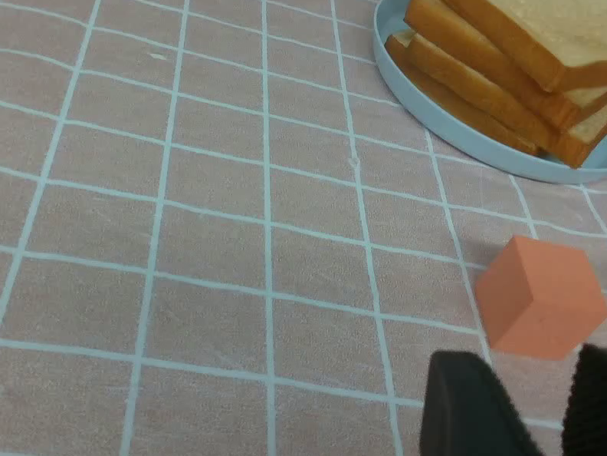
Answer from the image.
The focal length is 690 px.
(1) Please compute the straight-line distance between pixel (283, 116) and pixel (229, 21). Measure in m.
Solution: Approx. 0.09 metres.
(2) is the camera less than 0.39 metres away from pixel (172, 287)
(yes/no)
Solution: Yes.
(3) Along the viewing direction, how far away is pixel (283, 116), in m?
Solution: Approx. 0.37 metres.
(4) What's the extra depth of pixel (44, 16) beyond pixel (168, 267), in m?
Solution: Approx. 0.09 metres.
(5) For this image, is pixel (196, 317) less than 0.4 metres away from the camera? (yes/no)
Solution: Yes.
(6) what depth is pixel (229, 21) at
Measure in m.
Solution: Approx. 0.42 metres.
